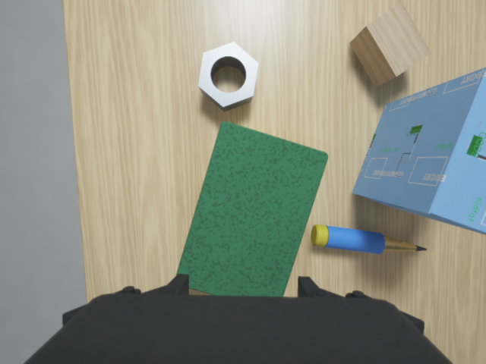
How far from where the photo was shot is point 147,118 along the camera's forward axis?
0.684ft

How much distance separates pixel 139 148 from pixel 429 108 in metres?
0.195

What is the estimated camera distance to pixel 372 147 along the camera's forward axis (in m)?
0.209

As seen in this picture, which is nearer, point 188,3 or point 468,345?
point 188,3

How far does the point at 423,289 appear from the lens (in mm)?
226

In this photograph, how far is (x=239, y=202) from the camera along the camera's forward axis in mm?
176

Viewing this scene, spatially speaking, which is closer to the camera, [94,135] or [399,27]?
[399,27]

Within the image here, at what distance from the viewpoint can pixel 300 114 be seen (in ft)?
0.695

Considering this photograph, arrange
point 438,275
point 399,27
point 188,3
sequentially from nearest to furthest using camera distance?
point 399,27
point 188,3
point 438,275

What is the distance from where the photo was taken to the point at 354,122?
214 millimetres

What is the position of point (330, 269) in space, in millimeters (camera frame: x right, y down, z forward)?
(71, 71, 222)

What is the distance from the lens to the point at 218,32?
205 mm

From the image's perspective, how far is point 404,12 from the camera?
18.2 cm

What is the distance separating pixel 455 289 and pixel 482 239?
0.153 feet

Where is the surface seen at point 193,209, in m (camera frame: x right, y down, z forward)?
(-0.039, 0.022, 0.215)

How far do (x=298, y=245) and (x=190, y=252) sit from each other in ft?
0.231

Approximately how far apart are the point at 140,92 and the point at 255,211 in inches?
4.93
